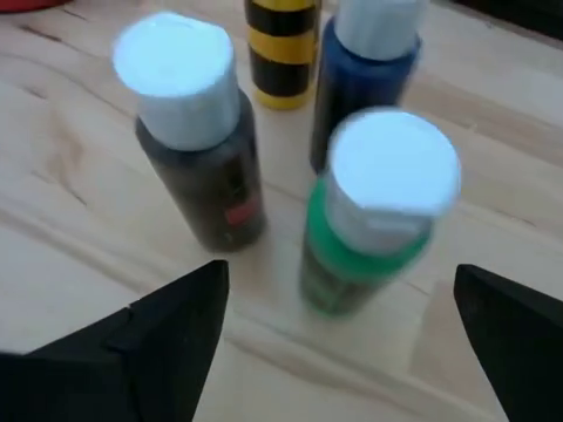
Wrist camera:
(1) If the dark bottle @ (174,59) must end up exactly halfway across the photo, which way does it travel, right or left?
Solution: right
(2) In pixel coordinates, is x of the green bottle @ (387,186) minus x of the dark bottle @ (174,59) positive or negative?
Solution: positive
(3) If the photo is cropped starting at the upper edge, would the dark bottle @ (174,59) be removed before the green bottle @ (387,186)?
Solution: yes
